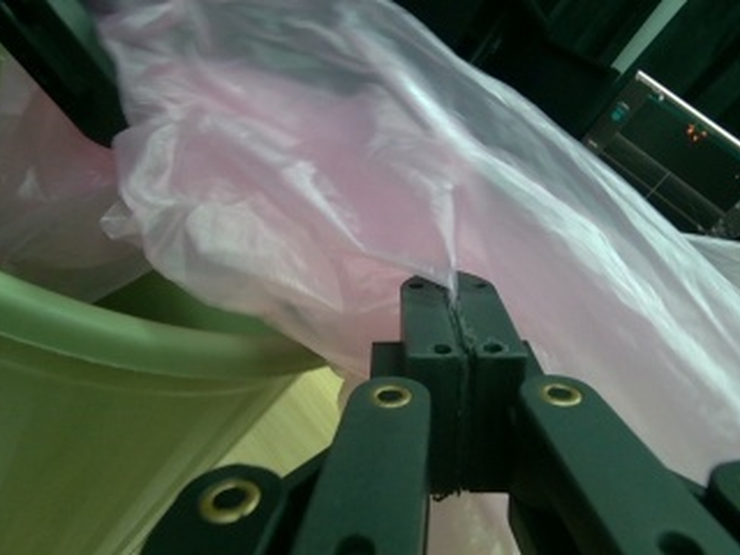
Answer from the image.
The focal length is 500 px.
As for point (697,56) and the bag at pixel (375,197), the farther away is point (697,56).
As for point (676,112) and point (93,82), the farther away is point (676,112).
As for the monitor at pixel (685,158) and point (655,373), the farther away is the monitor at pixel (685,158).
From the lens, point (579,262) is about 0.117 meters away.
As the crow flies, the bag at pixel (375,197) to the monitor at pixel (685,158) is 1.813 meters.
Seen from the camera, point (3,368) lies at a depth of 0.130 meters.
Point (93,82) lies at a distance from point (697,56) of about 2.075 meters.
